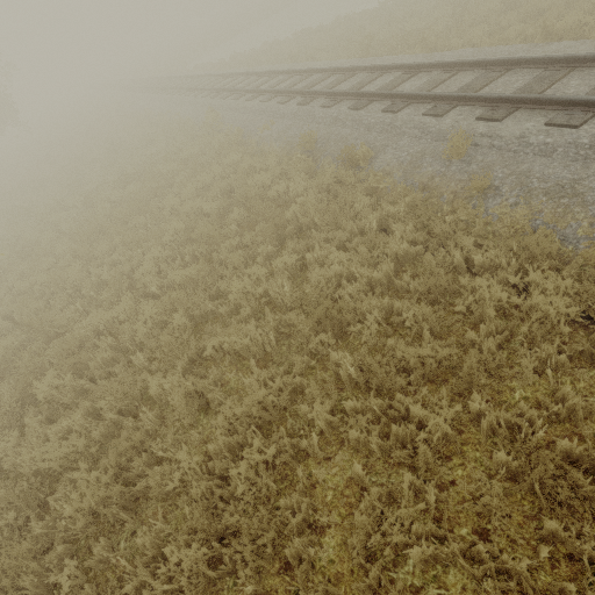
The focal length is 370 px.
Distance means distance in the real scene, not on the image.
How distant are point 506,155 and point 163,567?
23.4 feet

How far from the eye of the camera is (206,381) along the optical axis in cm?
508

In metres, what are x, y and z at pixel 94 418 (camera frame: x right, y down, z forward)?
(-3.15, 1.89, 5.60)

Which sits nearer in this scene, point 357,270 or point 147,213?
point 357,270

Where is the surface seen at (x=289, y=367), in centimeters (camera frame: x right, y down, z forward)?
(-12, 98, 516)

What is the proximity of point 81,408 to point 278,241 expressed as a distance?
4.38 m

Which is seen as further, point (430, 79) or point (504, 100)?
point (430, 79)

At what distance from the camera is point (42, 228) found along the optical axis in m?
12.5

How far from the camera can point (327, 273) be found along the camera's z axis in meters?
5.26

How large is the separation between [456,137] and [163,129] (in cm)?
1384

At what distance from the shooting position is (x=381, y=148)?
25.5 feet

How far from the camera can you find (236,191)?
367 inches

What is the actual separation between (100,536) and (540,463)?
4.69m

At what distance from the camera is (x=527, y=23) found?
10096mm

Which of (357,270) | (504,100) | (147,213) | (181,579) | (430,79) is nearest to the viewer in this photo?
(181,579)

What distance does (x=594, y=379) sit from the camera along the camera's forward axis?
3.81m

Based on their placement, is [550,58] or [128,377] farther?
[550,58]

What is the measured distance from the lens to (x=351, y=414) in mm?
4215

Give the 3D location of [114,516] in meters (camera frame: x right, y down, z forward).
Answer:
(-2.18, 2.60, 4.28)

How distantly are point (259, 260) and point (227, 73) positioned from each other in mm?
15863

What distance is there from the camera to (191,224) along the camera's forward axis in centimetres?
874

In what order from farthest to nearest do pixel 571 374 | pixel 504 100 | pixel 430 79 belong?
pixel 430 79 → pixel 504 100 → pixel 571 374
